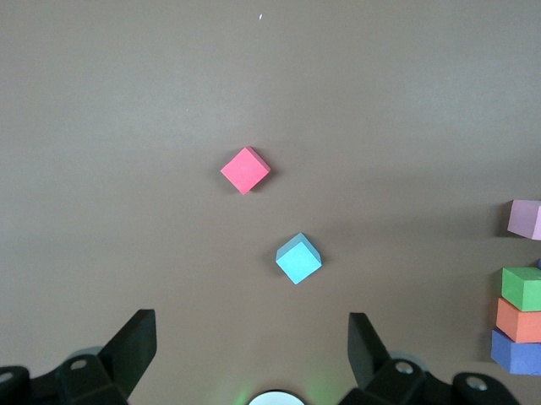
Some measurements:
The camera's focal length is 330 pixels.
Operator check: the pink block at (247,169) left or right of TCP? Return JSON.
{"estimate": "left"}
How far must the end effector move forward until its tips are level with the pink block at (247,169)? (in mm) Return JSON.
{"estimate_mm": 411}
